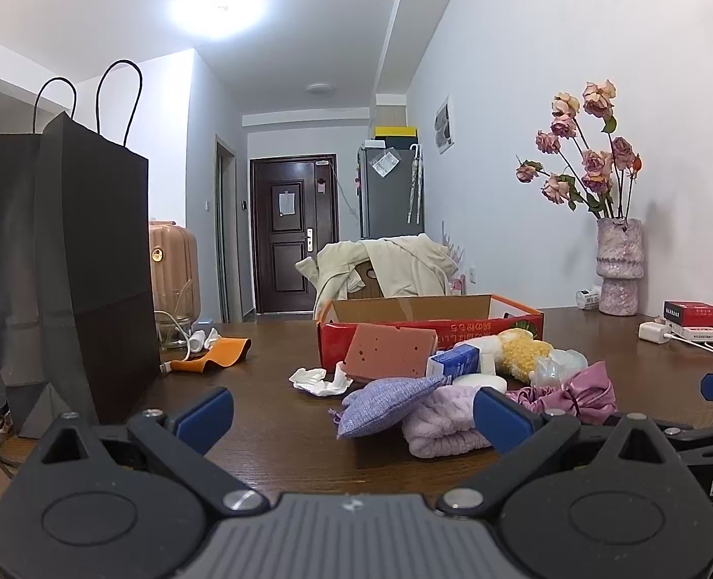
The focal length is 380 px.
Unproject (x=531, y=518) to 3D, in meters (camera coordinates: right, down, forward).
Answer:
(0.029, 0.037, 0.049)

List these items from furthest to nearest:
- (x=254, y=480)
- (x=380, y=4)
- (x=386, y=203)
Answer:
(x=386, y=203) > (x=380, y=4) > (x=254, y=480)

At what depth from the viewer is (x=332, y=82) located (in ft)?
11.78

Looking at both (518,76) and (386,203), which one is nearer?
(518,76)

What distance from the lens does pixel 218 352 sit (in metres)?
0.56

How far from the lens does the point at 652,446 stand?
2.62 inches

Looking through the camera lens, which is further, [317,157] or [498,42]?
[317,157]

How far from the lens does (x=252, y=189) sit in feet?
15.53

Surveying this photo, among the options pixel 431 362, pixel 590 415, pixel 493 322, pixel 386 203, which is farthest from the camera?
pixel 386 203

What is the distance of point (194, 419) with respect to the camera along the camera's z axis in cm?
10.5

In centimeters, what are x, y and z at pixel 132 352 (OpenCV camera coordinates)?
(-27.0, 7.5, 39.3)

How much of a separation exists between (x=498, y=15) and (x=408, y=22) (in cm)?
116.8

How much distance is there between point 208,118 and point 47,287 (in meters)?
3.44

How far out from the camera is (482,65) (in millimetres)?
1605

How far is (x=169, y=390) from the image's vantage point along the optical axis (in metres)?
0.43

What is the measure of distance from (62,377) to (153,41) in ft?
10.41

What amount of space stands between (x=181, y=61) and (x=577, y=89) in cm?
297.9

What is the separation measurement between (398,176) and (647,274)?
8.656 ft

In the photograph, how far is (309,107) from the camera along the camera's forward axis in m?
4.27

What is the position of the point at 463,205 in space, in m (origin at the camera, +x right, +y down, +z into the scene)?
(0.644, -0.509, 2.162)

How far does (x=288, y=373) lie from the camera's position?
1.634 ft

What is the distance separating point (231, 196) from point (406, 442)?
166.70 inches

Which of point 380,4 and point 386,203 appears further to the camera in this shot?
point 386,203
